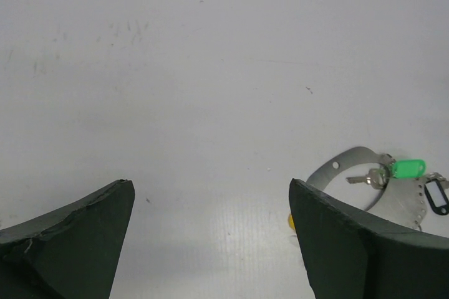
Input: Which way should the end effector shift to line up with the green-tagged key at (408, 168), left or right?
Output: Right.
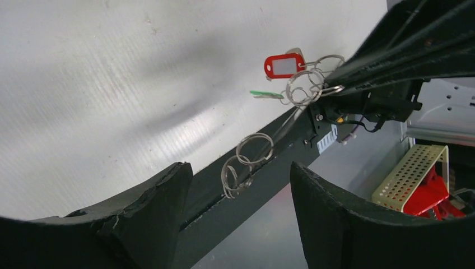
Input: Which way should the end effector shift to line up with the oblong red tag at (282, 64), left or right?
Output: Right.
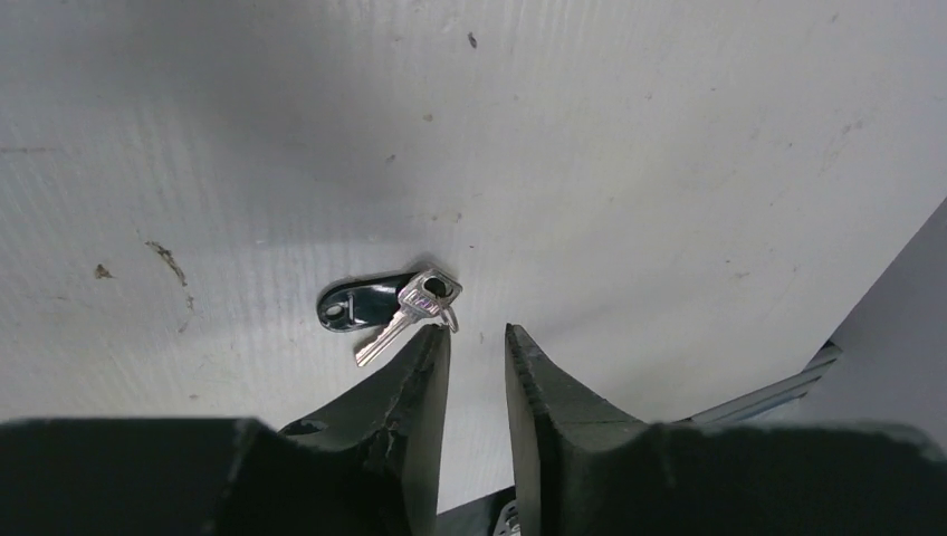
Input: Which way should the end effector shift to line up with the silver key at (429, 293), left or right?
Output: Left.
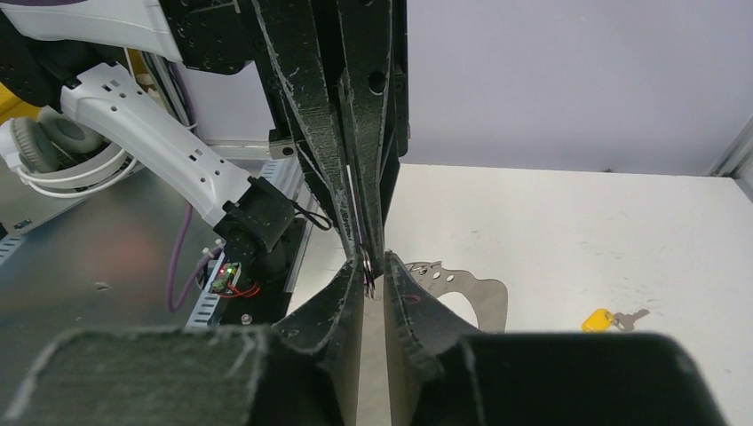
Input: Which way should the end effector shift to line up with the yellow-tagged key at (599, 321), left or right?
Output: Right.
